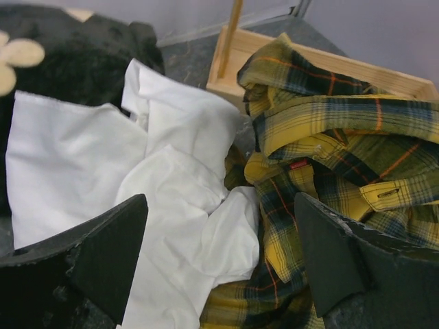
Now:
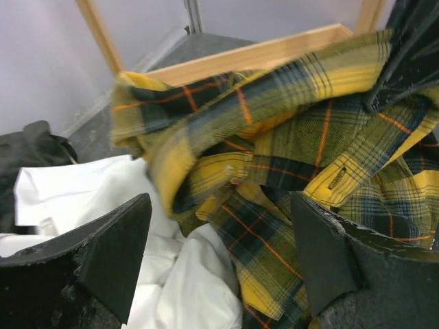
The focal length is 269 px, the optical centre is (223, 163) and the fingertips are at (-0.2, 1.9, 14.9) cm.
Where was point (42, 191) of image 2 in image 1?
[143, 88]
